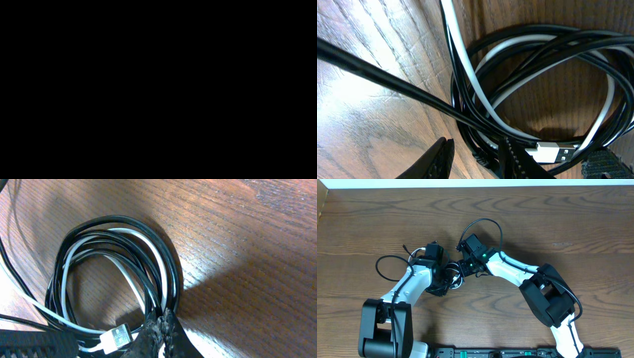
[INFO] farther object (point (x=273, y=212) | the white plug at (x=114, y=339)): white plug at (x=114, y=339)
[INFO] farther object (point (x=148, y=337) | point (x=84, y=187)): point (x=84, y=187)
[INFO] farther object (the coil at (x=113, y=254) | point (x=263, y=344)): coil at (x=113, y=254)
